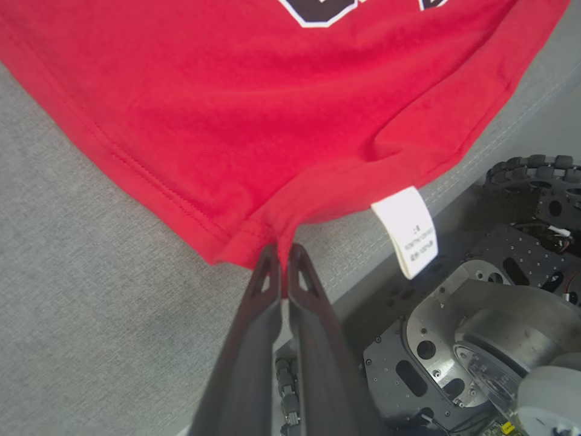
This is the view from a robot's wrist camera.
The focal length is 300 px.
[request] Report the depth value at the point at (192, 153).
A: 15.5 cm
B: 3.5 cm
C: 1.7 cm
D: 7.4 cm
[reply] A
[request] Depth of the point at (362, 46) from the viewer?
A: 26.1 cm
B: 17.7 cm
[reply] B
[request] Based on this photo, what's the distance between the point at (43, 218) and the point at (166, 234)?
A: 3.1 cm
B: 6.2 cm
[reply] B
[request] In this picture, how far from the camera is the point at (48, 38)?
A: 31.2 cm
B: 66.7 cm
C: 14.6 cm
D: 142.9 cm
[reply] C
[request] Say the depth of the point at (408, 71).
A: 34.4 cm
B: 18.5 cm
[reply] B
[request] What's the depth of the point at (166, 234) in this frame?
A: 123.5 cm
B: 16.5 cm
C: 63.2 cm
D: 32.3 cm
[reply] B
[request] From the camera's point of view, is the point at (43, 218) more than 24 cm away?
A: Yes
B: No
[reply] B
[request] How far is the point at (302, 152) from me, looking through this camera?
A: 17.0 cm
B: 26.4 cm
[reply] A
